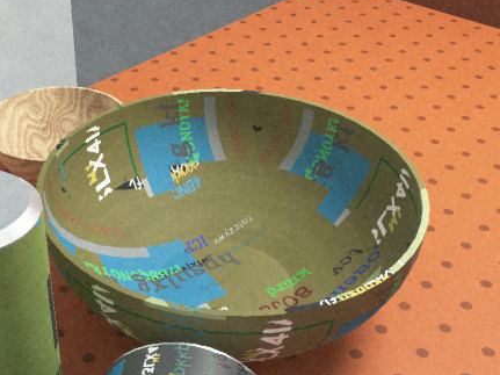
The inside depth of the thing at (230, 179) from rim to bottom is 74 millimeters.
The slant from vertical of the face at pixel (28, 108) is 24°.
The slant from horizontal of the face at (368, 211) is 56°.
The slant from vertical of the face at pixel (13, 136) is 32°.
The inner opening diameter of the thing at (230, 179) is 194 millimeters.
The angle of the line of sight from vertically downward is 55°.
